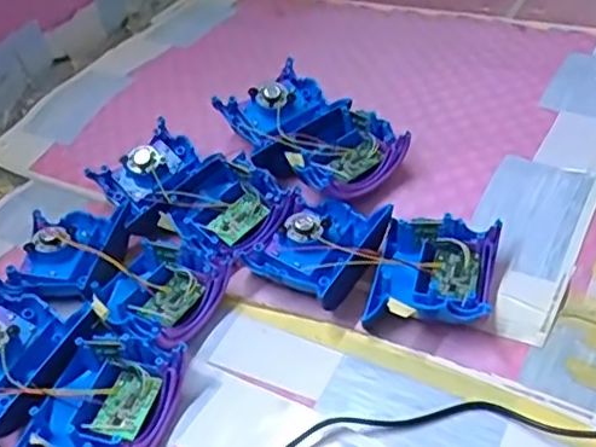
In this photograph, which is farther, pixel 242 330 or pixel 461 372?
pixel 242 330

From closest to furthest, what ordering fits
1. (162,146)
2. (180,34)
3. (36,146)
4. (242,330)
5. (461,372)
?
(461,372)
(242,330)
(162,146)
(36,146)
(180,34)

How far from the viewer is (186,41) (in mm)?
778

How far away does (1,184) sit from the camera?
649 mm

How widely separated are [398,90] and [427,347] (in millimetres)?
282

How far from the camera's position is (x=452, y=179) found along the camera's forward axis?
536 millimetres

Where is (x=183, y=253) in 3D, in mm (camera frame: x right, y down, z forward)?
(-81, 21, 492)

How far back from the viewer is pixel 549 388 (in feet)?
1.36

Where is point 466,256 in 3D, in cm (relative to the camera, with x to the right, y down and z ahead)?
(11.4, 2.3, 47.3)

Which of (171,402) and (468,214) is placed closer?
(171,402)

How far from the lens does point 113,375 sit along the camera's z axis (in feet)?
1.44

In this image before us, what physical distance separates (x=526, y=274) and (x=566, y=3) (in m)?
0.52

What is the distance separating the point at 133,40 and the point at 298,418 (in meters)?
0.53

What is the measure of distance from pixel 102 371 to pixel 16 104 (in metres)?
0.39

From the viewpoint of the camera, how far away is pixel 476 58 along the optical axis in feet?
2.19

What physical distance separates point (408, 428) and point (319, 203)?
0.19 m

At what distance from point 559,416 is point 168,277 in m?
0.27

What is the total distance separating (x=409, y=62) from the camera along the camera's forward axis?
0.67 meters

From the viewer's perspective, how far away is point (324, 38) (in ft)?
2.41

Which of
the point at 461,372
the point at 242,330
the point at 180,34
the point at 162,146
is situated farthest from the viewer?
the point at 180,34

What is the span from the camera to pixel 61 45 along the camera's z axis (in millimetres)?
763

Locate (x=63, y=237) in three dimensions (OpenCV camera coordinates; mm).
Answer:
(-173, 10, 514)

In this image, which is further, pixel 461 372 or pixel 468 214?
pixel 468 214
